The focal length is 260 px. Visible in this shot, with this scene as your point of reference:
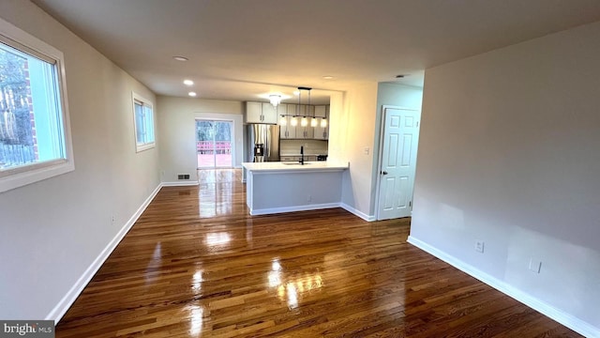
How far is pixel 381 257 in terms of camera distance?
325 centimetres

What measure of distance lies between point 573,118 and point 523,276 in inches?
57.9

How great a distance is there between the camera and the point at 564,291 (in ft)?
7.13

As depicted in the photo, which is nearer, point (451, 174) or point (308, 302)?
point (308, 302)

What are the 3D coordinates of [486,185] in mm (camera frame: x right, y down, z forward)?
(1952, 172, 2711)

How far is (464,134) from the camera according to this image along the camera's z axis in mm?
2902

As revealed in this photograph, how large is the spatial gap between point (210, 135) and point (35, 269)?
7.79 m

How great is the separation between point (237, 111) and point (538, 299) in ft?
24.0

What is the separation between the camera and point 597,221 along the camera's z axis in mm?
1966

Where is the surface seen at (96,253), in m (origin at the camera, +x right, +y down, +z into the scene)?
(-2.17, 0.90, 2.76)

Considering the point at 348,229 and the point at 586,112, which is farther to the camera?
the point at 348,229

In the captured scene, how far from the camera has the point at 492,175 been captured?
2.64 m

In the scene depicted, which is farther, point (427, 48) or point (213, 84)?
point (213, 84)

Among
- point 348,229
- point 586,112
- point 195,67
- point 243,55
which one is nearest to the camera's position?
point 586,112

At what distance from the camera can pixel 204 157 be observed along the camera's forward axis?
9461mm

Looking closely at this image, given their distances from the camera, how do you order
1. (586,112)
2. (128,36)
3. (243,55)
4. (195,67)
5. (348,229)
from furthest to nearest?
(348,229) → (195,67) → (243,55) → (128,36) → (586,112)

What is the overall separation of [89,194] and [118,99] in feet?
5.27

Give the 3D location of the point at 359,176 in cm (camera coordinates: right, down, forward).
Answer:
(111, 13, 483)

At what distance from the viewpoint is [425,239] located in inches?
138

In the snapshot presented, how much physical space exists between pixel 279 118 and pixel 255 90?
2389mm

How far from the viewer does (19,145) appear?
5.74ft

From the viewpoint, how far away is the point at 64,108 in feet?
7.09

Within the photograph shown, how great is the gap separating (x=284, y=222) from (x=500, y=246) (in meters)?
2.92
